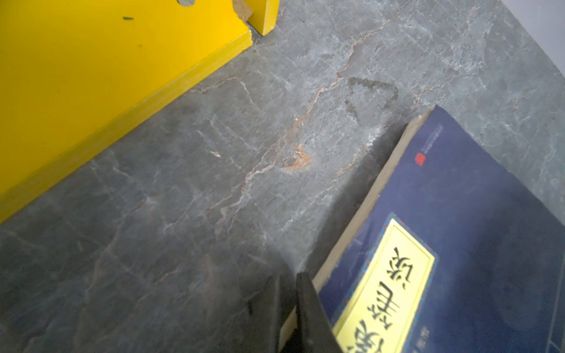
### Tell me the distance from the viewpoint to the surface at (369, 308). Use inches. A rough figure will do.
4 in

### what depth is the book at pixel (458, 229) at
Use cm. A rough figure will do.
13 cm

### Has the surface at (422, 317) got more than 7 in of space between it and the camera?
no

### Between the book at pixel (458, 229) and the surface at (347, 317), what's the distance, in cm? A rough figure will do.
10 cm

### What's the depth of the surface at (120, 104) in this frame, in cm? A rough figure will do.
9 cm

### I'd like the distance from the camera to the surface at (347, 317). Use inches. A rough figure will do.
4 in

